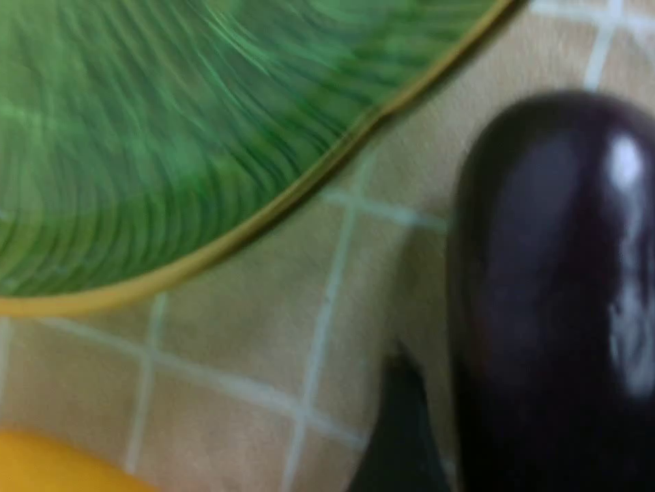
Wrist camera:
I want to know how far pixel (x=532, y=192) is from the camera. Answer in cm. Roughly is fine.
The depth is 9 centimeters.
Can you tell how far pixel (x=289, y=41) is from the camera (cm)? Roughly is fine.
About 13 centimeters from the camera.
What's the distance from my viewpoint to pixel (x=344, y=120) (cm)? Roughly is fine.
Estimated at 13 centimeters.
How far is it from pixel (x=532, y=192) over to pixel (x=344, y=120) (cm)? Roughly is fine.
~5 centimeters
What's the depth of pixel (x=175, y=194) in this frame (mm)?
Approximately 136 millimeters.
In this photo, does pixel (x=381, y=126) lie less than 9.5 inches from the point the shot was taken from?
yes
